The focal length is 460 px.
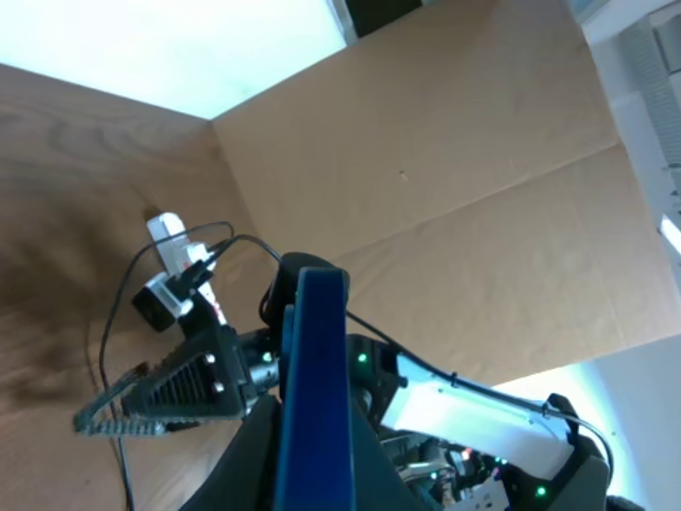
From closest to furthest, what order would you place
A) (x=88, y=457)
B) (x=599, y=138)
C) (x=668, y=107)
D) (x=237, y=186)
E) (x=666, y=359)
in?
(x=88, y=457)
(x=599, y=138)
(x=237, y=186)
(x=668, y=107)
(x=666, y=359)

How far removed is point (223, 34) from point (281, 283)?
47.7 cm

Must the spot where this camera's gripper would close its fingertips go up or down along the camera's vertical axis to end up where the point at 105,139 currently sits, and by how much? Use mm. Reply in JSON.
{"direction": "up", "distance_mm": 199}

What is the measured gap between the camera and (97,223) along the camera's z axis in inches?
21.75

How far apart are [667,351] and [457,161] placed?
3.145 meters

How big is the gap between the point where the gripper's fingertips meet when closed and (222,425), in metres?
0.614

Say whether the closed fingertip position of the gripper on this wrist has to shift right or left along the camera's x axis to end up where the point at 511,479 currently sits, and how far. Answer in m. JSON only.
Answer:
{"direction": "right", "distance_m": 0.185}

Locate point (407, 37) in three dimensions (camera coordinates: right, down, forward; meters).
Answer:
(0.135, -0.441, 0.941)

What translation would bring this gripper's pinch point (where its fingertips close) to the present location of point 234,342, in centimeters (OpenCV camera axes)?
(-6.9, 2.8, 22.9)

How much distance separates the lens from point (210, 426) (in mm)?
621

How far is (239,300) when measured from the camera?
85.2 centimetres

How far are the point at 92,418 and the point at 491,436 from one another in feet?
1.126

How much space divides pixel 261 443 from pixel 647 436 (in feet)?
13.576

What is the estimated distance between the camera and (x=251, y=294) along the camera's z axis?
91.8 centimetres

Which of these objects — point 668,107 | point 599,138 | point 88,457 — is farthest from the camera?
point 668,107

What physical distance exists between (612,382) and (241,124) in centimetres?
335.6

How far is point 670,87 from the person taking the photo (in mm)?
2836

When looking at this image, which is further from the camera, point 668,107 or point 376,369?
point 668,107

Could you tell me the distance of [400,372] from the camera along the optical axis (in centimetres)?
42.8

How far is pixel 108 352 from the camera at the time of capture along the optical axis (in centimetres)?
49.1

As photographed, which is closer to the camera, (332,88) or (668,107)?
(332,88)

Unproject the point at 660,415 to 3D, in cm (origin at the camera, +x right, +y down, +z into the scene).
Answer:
(222.5, 111.4, 332.9)

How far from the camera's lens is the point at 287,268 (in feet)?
1.270

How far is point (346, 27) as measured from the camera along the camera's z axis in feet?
3.010

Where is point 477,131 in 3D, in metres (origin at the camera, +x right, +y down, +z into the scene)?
(0.277, -0.253, 0.956)

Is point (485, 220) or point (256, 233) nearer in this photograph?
point (485, 220)

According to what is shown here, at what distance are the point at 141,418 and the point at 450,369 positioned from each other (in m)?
0.879
